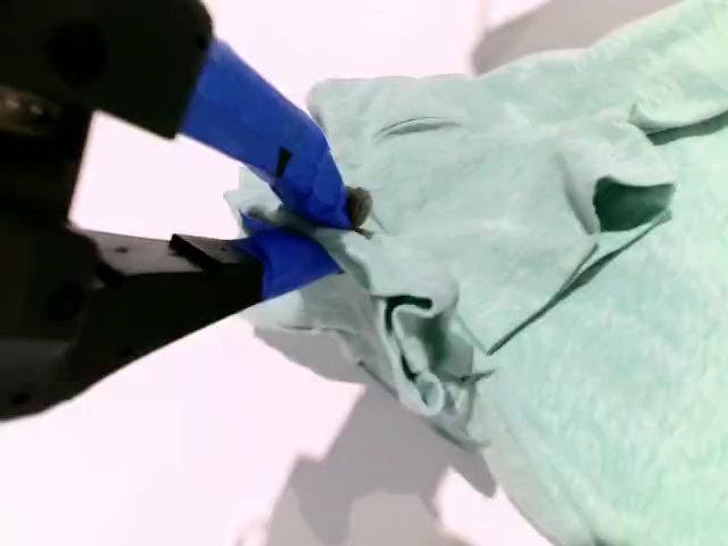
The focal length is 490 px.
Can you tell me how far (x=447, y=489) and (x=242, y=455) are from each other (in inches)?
3.25

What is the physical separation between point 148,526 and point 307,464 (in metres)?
0.085

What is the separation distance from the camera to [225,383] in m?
0.197

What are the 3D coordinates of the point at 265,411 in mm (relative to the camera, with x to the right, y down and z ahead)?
(-46, 60, 182)

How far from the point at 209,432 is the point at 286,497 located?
0.046 meters

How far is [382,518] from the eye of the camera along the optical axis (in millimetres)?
146

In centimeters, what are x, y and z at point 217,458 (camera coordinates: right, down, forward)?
(-6.5, 8.1, 18.8)

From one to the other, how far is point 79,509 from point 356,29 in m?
0.263

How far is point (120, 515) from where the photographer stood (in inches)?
8.20

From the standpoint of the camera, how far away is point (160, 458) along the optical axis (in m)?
0.204

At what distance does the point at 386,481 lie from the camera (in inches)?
5.86

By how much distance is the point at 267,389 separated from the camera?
0.607 feet

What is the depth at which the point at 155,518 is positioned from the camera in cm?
19.7

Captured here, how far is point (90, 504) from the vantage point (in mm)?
220

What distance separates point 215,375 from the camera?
0.202m

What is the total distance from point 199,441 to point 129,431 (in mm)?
47

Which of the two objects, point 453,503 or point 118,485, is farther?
point 118,485

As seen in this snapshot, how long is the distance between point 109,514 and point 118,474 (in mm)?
17

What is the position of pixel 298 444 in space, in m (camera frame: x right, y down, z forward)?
(-0.031, 0.069, 0.170)
